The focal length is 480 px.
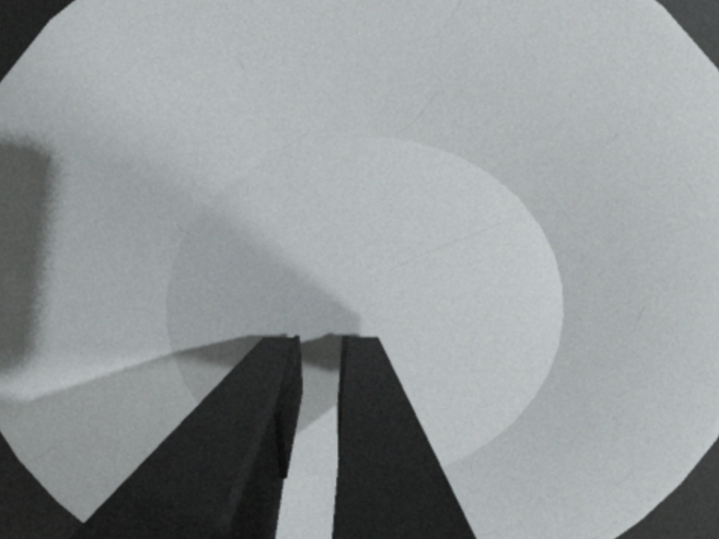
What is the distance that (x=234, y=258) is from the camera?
11.1 centimetres

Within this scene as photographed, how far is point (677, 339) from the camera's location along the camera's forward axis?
0.109 m

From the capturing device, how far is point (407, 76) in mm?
89

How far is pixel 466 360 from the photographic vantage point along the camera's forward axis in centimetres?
12.3

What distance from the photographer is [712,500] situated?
5.91 inches

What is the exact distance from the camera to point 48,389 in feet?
0.371

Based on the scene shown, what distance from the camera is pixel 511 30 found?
82 mm

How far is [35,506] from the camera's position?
0.150m

